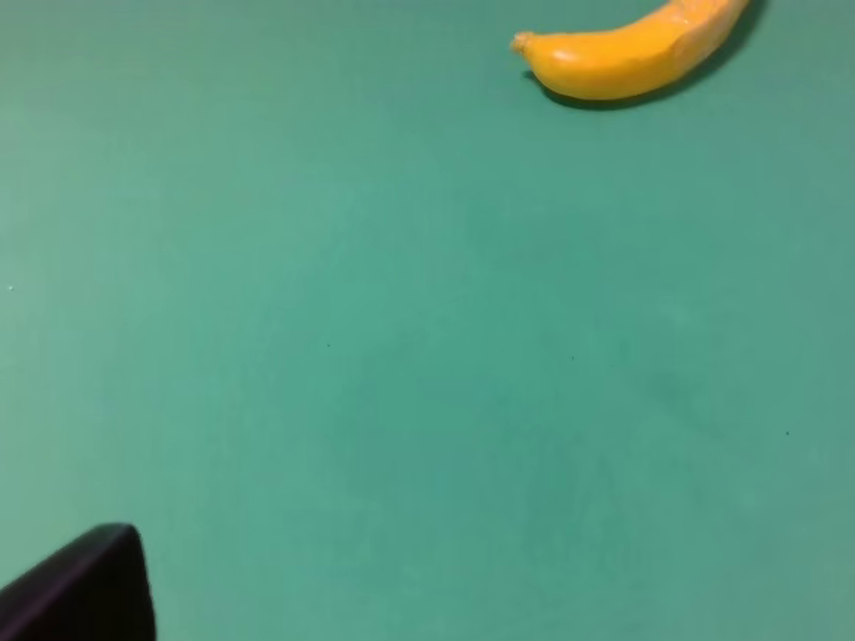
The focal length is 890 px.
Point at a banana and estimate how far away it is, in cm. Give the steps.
Position in the image: (634, 50)
Edges: (534, 74), (730, 32)
Size in pixels = sqrt((730 - 534)**2 + (74 - 32)**2) = 200 px
Real size ~ 11.4 cm
Distance from the camera = focal length * real size / size in pixels = 890 * 11.4 / 200 = 50.7 cm
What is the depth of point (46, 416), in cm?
40.9
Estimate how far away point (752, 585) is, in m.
0.358
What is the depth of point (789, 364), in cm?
41.1
